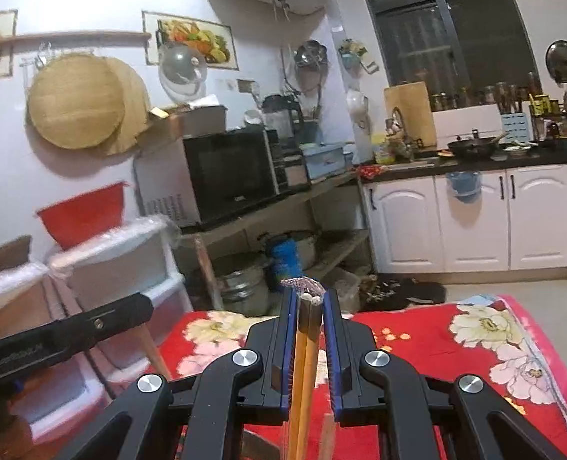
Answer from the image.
depth reading for pixel [535, 98] ... 4.4 feet.
camera range to pixel [284, 80] ... 6.0 feet.
front-most of pixel [501, 183], pixel [357, 102] ... Pixel [501, 183].
measured depth of pixel [175, 171] ... 2.9 feet.
pixel [376, 10] depth from viewpoint ... 6.2 feet.
